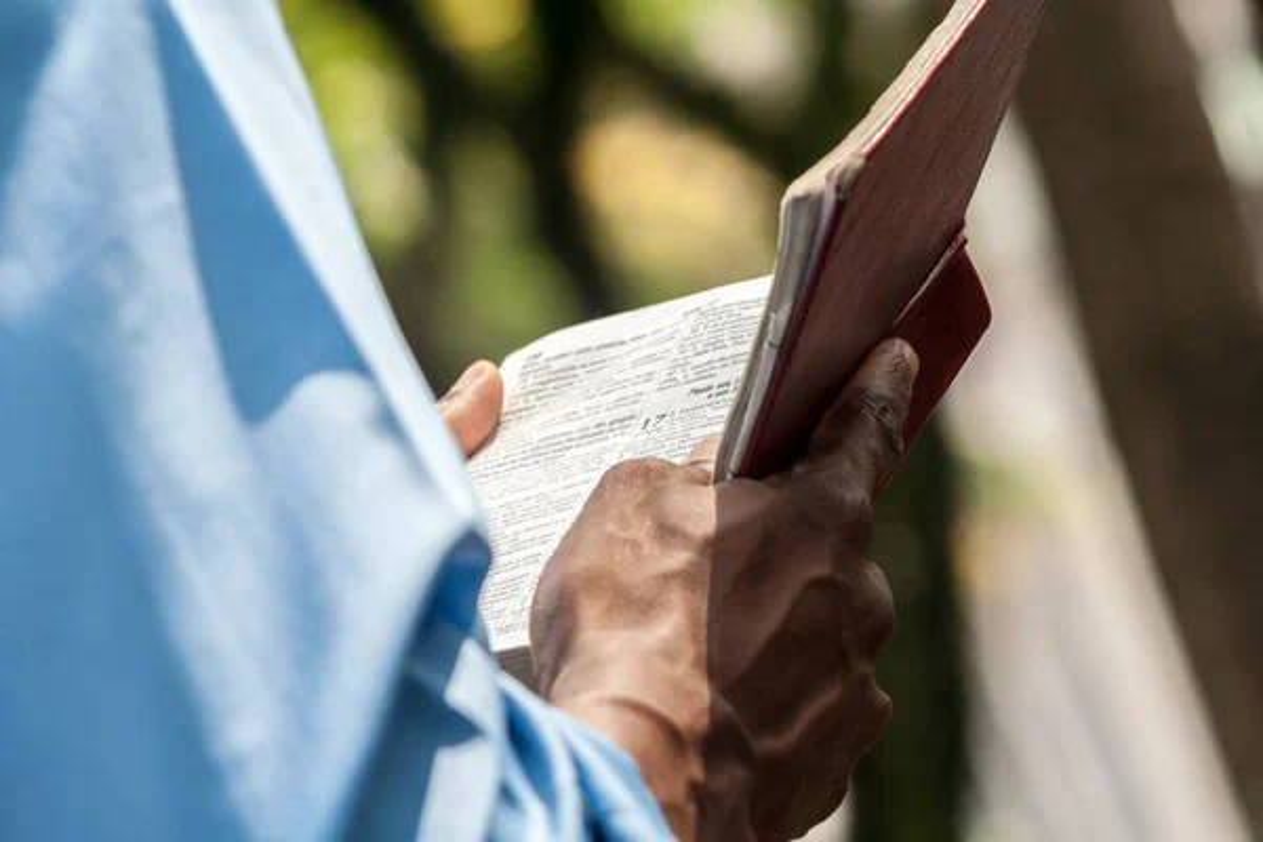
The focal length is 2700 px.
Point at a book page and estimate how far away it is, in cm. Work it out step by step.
Position in the image: (600, 426)
Edge pixels: (478, 607), (760, 278)
Span in pixels = sqrt((760 - 478)**2 + (607 - 278)**2) = 433 px
Real span ~ 16.0 cm
Distance from the camera = focal length * real span / span in pixels = 2700 * 16.0 / 433 = 99.8 cm
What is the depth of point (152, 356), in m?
0.725
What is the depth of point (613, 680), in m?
0.809
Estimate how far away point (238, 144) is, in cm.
73.9
